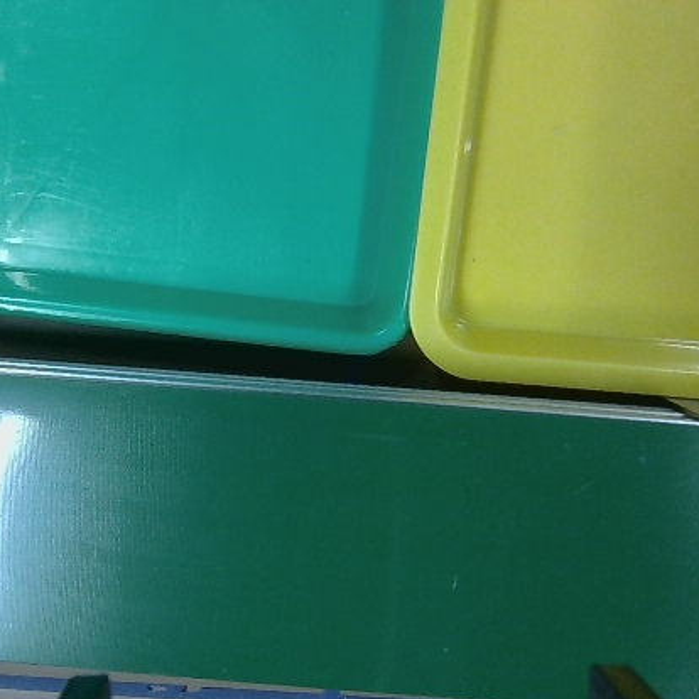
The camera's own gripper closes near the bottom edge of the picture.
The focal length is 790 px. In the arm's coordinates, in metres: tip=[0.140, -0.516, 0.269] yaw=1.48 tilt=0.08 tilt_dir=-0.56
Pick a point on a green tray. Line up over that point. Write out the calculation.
Green tray: pixel (167, 152)
Spot straight below the gripper: (330, 449)
Offset right in the image ≈ -0.079 m
Offset up in the image ≈ 0.139 m
Image right, in the arm's axes = (cos(yaw), sin(yaw)) = (cos(1.48), sin(1.48)) = (0.091, 0.996)
Image up, in the arm's axes = (-sin(yaw), cos(yaw)) = (-0.996, 0.091)
Move = offset right × image right + offset up × image up = -0.079 × (0.091, 0.996) + 0.139 × (-0.996, 0.091) = (-0.146, -0.066) m
Target = tip + move = (0.140, -0.516) + (-0.146, -0.066) = (-0.006, -0.582) m
Distance to move = √((-0.146)² + (-0.066)²) = 0.160 m
Lined up already (within 0.02 m)? 0.160 ≥ 0.02, so no
